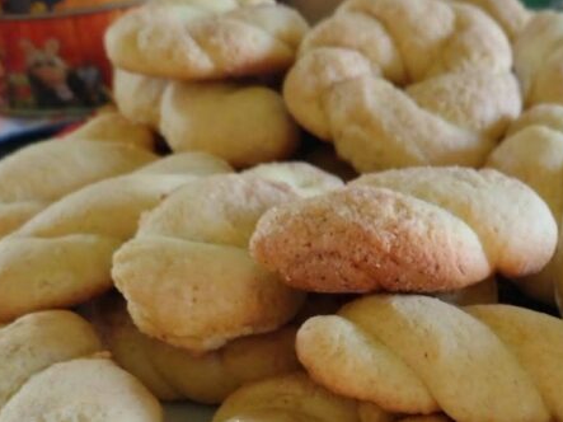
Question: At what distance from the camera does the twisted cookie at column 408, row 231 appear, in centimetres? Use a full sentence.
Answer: From the viewpoint of this photo, the twisted cookie at column 408, row 231 is 30.2 cm away.

